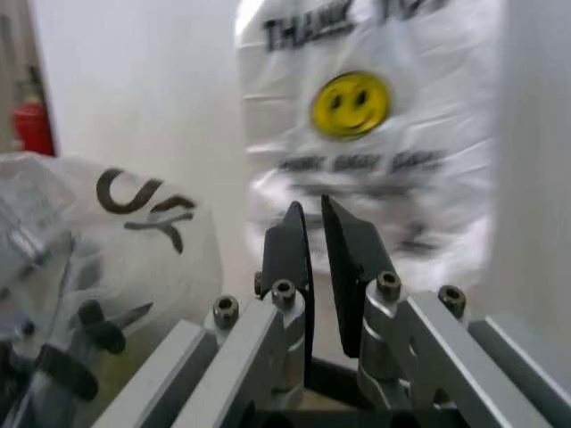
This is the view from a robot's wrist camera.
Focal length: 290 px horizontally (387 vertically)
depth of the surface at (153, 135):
59.7 centimetres
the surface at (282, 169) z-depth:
44.3 centimetres
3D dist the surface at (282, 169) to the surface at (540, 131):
31.5 centimetres
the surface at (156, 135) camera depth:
59.4 centimetres
